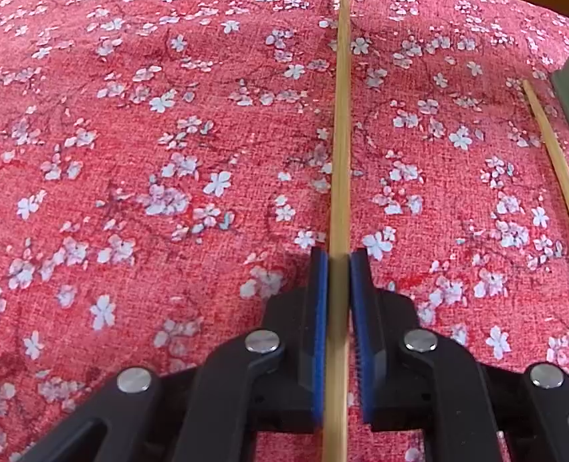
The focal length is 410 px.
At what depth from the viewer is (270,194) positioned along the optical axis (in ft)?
0.471

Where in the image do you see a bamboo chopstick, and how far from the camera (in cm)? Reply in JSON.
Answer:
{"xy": [339, 127], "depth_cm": 15.8}

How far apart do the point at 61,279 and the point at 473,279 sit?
0.139 meters

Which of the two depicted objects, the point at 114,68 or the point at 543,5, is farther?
the point at 543,5

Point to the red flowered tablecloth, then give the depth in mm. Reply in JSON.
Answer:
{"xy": [68, 162], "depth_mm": 143}

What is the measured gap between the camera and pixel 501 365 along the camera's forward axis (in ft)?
0.383

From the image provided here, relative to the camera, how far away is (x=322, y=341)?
8.9 centimetres

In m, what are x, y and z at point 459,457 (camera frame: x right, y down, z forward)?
(0.025, 0.036, 0.052)

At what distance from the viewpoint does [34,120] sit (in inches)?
5.96

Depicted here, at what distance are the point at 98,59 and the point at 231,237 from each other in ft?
0.378

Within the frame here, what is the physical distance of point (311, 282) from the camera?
0.105 meters

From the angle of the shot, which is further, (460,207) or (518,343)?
(460,207)

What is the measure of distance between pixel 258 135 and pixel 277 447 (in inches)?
4.38

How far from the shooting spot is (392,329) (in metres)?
0.089

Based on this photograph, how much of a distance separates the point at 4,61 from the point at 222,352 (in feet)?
0.648

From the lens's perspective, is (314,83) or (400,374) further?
(314,83)

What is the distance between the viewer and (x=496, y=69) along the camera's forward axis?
192 millimetres

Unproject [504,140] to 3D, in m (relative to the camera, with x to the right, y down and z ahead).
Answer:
(0.101, -0.039, 0.167)

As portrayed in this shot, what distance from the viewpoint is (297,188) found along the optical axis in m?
0.146
